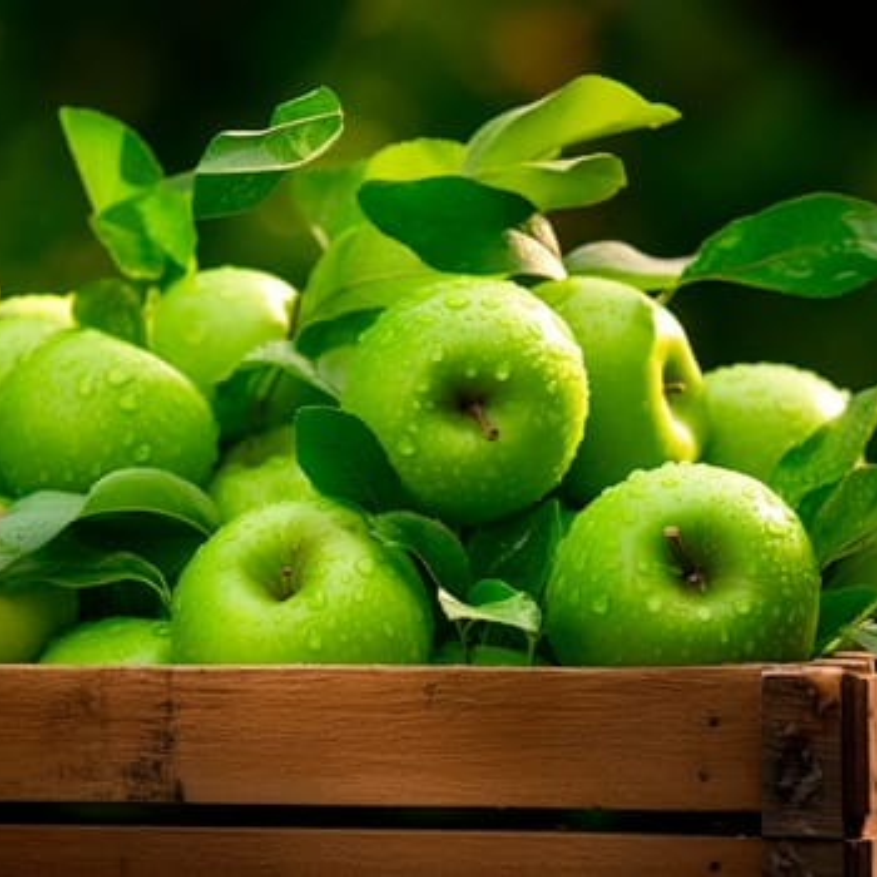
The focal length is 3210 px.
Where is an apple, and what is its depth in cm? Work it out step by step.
Pixel: (682, 575)
Opposite edges: (544, 587), (815, 565)
Span in the image = sqrt((815 - 544)^2 + (587 - 565)^2) = 272 px
Actual span ≈ 7.5 cm
Depth = focal length * actual span / span in the image = 3210 * 7.5 / 272 = 88.5 cm
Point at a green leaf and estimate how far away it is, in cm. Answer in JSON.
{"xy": [810, 246], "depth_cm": 101.3}
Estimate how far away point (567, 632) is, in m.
0.896
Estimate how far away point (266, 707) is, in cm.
86.6
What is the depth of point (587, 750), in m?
0.854
